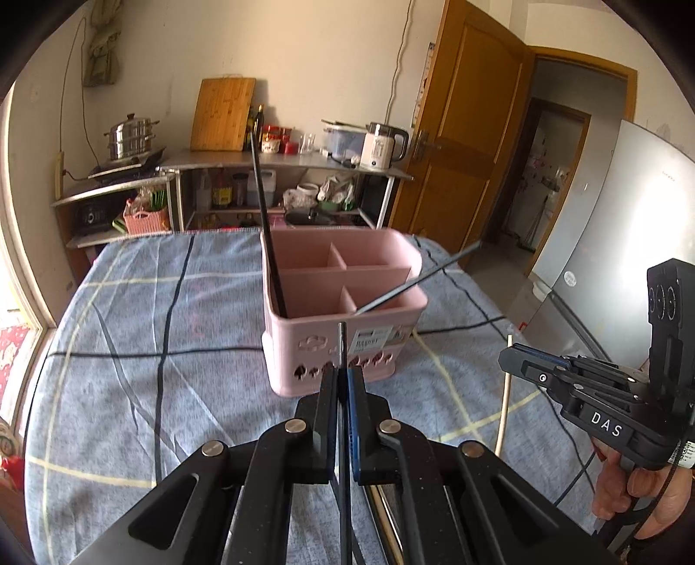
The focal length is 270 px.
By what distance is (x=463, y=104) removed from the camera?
1061 millimetres

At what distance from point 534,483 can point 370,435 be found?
0.304m

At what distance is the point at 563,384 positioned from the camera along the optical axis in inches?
4.35

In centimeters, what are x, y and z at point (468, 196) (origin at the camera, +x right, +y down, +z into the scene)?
(80.8, -70.2, 150.7)

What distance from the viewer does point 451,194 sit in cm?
146.3

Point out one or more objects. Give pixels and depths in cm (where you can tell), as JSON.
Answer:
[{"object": "blue cloth", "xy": [130, 370], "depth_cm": 22.7}, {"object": "cutting board", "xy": [223, 113], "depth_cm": 104.1}, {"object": "pink divided basket", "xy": [329, 347], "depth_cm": 23.7}, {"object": "fridge", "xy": [608, 260]}, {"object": "metal shelf", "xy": [282, 160], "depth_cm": 108.4}, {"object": "kettle", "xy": [385, 145], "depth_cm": 107.0}]

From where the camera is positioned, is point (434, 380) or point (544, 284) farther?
point (544, 284)

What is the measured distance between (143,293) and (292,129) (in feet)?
4.482

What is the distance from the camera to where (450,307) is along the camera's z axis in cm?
43.2

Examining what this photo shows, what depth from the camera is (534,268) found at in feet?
7.731

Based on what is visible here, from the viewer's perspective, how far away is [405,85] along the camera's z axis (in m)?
1.228

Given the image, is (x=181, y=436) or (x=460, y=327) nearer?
(x=181, y=436)

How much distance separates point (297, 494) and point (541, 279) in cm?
302.8

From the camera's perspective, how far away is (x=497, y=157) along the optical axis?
4.416 ft

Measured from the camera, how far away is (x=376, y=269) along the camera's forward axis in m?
0.254

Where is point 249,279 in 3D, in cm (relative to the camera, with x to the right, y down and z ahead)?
(-14.4, -3.7, 38.5)

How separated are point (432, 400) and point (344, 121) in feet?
5.197

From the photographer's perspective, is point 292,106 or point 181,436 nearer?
point 181,436
